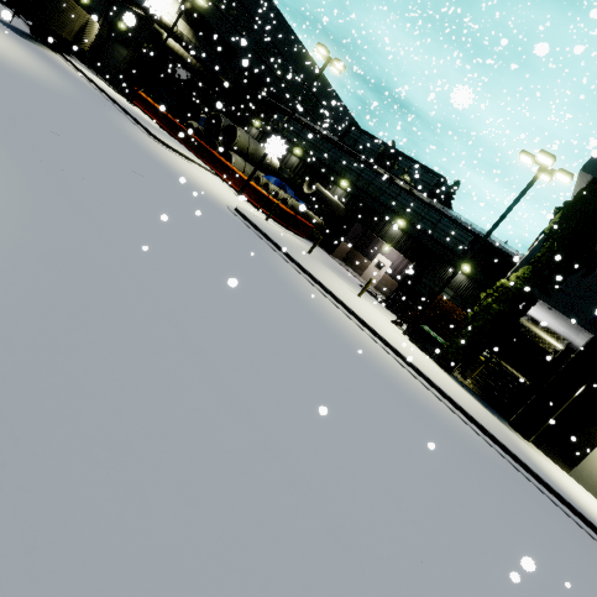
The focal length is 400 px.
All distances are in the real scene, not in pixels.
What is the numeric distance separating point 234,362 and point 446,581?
4.10 meters

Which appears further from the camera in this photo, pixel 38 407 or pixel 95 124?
pixel 95 124

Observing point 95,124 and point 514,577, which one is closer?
point 514,577

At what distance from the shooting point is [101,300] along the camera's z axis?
540cm

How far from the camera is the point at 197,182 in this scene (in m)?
20.5

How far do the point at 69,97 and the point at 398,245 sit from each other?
72.1ft

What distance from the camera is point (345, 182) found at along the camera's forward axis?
32645 millimetres

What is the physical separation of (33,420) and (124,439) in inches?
29.5

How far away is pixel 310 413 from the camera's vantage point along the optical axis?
6.52 meters

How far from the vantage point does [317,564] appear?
12.6 feet

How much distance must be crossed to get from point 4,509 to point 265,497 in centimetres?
234

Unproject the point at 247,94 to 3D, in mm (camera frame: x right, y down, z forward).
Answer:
(-5355, -21667, 42247)

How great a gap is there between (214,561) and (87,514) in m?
1.07

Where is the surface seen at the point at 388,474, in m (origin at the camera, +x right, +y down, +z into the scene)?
(1.48, 2.88, 6.45)

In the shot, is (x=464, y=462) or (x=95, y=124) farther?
(x=95, y=124)

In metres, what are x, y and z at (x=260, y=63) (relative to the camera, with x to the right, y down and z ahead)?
(-3.92, -24.17, 40.93)

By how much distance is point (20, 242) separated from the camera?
5.35 meters

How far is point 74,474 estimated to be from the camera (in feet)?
10.1

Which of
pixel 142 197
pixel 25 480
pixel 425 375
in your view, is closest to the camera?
pixel 25 480

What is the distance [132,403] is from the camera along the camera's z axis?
13.6 feet

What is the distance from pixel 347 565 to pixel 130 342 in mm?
3554

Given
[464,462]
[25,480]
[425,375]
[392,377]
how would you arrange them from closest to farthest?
[25,480], [464,462], [392,377], [425,375]

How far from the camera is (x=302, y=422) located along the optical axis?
6072mm
